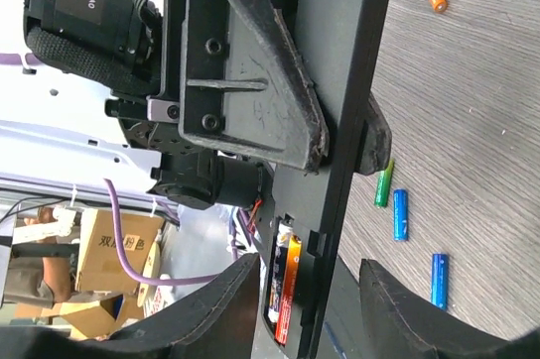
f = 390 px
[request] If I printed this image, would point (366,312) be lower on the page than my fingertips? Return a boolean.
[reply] True.
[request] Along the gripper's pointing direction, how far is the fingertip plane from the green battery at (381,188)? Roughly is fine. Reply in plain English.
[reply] Depth-wise, along the approach, the green battery at (381,188) lies in front of the fingers by 6 inches.
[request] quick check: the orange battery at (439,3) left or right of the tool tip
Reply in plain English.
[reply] To line up with the orange battery at (439,3), the gripper must shift right.
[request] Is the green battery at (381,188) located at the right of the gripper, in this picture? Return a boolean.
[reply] true
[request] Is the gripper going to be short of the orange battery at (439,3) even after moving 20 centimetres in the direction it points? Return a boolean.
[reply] true
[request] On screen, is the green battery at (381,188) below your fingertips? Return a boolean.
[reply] False.
